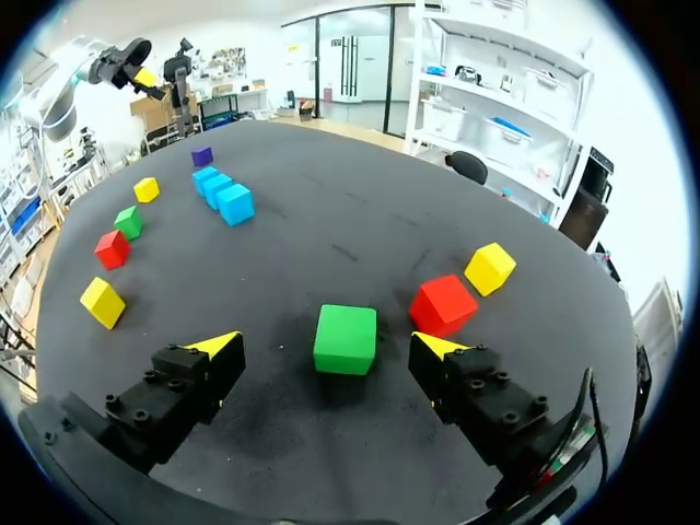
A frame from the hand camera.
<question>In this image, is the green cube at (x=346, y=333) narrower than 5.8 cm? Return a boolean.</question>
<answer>True</answer>
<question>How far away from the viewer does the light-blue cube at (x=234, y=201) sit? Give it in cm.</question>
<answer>21.0 cm</answer>
